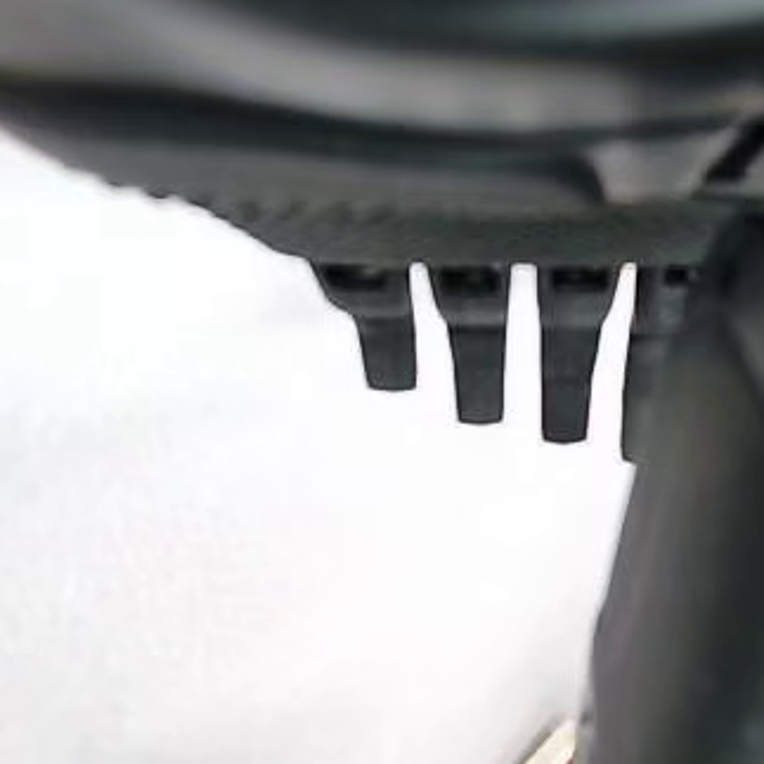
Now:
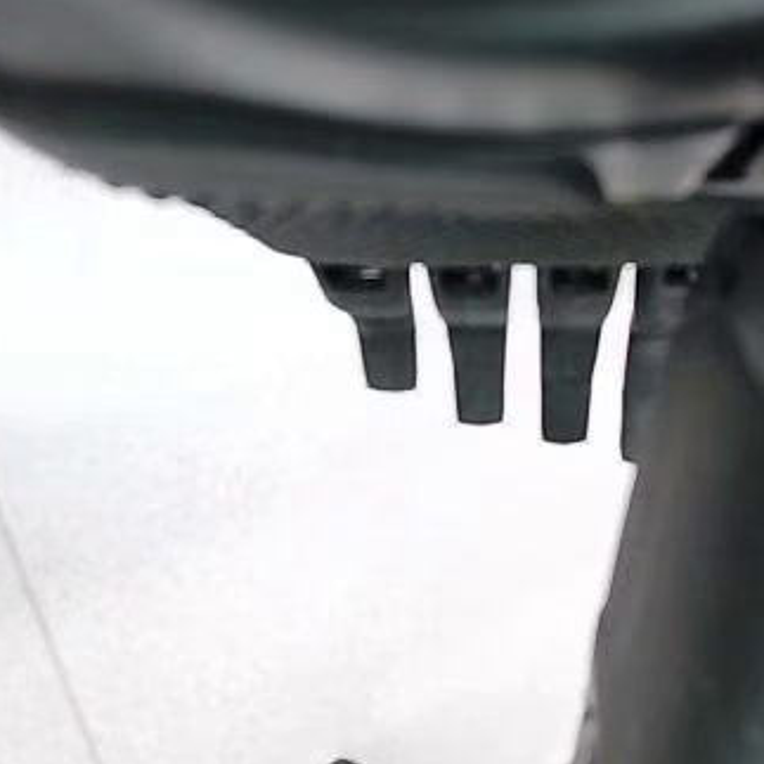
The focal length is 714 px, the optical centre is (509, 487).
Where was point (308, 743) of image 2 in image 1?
[37, 759]
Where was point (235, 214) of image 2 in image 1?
on the gripper
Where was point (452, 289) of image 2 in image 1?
on the gripper
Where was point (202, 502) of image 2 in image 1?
out of view
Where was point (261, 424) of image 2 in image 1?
out of view
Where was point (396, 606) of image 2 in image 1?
[163, 610]
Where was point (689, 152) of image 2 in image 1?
on the gripper
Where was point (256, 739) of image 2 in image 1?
out of view
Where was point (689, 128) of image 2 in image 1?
on the gripper
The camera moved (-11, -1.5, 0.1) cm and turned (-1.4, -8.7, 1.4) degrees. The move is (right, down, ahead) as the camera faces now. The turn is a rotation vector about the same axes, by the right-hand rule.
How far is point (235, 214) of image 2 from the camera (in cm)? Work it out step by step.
Same point in image 1: it moves with the camera, so can't triangulate
Estimated depth ~ 7.7 cm
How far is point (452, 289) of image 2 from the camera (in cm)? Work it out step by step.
Same point in image 1: it moves with the camera, so can't triangulate
Estimated depth ~ 13.3 cm
